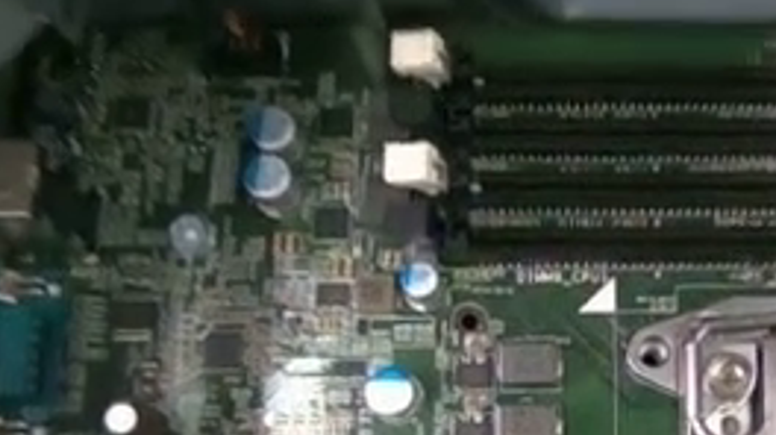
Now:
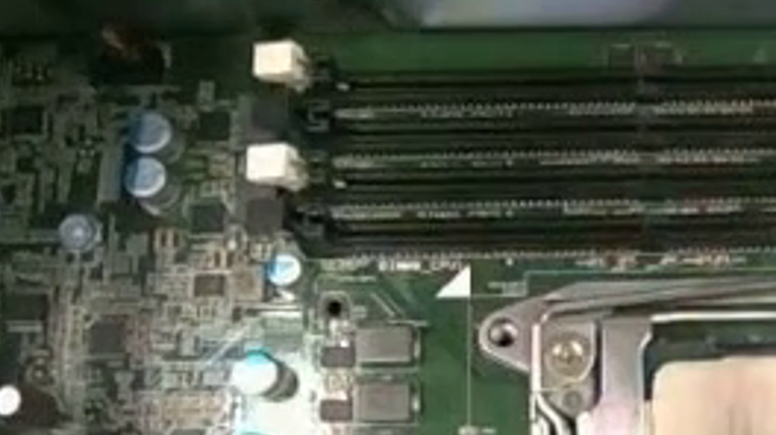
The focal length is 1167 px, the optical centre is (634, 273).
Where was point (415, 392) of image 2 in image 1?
[559, 415]
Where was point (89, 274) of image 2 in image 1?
[202, 281]
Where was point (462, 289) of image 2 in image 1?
[607, 304]
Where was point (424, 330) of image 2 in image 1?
[567, 348]
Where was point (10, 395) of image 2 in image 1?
[125, 412]
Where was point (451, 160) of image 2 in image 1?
[592, 163]
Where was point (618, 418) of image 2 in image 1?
out of view
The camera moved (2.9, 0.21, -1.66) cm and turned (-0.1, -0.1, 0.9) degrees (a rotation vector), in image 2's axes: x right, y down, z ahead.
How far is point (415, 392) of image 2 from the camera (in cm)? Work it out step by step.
Match in image 1: (559, 415)
Lens distortion: small
With the camera's turn undone = (559, 415) rotated by (0.1, 0.1, -0.9) degrees = (563, 414)
Shift in x = 563 - 415 = 148 px
Pixels from centre = 563 - 634 = -71 px
Depth = (focal length · move right - pixels from centre · move ahead) / shift = (1167 · 2.9 - (-71) · (-1.66)) / 148 = (3384.3 - 117.86) / 148 = 3266.44 / 148 = 22.1 cm
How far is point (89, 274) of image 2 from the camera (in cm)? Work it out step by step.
Match in image 1: (202, 281)
Lens distortion: small
With the camera's turn undone = (202, 281) rotated by (0.1, 0.1, -0.9) degrees = (204, 286)
Shift in x = 204 - 89 = 115 px
Pixels from centre = 204 - 634 = -430 px
Depth = (focal length · move right - pixels from centre · move ahead) / shift = (1167 · 2.9 - (-430) · (-1.66)) / 115 = (3384.3 - 713.8) / 115 = 2670.5 / 115 = 23.2 cm
